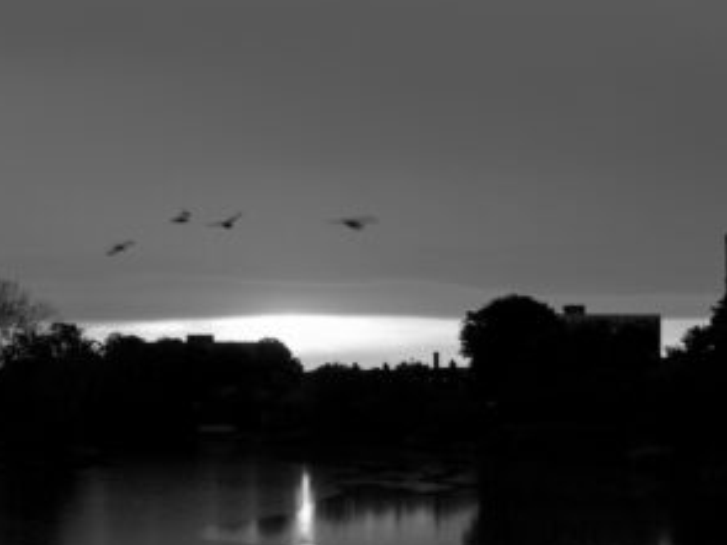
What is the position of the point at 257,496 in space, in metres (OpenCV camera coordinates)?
(-5.15, 10.90, 76.35)

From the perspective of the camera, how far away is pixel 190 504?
70.3m

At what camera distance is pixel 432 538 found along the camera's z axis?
5411 centimetres

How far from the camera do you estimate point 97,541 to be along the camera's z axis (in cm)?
5253

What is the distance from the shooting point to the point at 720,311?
73.2 metres

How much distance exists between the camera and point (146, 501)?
7195 cm

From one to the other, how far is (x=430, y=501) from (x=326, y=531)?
1690 centimetres

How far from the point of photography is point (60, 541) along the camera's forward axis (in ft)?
172

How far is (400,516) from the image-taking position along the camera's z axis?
64012 mm

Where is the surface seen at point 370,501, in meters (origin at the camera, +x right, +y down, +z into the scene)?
(0.34, 10.58, 72.60)

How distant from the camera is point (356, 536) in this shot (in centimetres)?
5468

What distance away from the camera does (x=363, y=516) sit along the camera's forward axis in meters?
63.8

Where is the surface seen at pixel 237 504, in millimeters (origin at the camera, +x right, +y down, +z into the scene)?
(-5682, 10477, 71038)
